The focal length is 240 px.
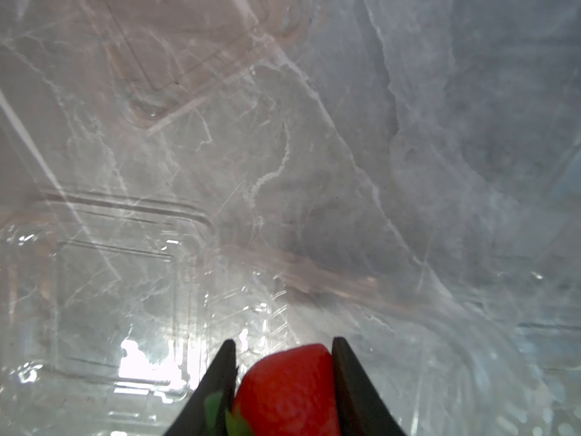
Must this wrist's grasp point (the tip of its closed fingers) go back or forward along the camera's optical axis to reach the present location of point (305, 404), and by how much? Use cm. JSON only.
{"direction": "back", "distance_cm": 2.9}

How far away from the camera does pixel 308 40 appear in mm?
114

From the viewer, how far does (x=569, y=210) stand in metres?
0.119

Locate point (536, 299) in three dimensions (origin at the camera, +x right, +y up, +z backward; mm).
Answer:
(122, -38, -125)

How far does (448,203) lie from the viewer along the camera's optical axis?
121mm

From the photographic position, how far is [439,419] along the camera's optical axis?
0.135 meters

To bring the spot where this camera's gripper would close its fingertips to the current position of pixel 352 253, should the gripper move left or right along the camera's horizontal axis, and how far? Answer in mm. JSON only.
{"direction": "right", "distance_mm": 33}

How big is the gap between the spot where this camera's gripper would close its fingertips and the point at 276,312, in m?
0.036

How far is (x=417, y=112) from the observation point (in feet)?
0.382

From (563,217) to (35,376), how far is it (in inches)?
11.73

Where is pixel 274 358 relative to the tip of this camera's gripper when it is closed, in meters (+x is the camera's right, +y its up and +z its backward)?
(-0.003, 0.008, 0.018)

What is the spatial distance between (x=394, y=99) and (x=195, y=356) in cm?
16.4

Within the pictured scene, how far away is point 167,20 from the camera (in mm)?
116

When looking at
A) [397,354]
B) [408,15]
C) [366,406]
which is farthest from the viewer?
[397,354]

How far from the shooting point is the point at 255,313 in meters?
0.133

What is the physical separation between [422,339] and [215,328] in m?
0.110

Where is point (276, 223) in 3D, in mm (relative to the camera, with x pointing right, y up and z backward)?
(-7, -3, -126)

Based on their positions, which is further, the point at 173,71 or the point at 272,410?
the point at 173,71

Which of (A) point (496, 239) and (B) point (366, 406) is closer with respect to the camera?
(B) point (366, 406)

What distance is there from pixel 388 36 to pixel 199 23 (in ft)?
0.296

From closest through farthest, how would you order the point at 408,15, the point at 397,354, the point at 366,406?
the point at 366,406, the point at 408,15, the point at 397,354

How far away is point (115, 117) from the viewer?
0.403 feet

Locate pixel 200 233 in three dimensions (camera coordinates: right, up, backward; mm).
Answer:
(-48, -7, -129)

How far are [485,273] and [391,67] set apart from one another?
105 mm

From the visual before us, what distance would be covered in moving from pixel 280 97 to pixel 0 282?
0.188 meters

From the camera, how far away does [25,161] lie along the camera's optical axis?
12.8cm
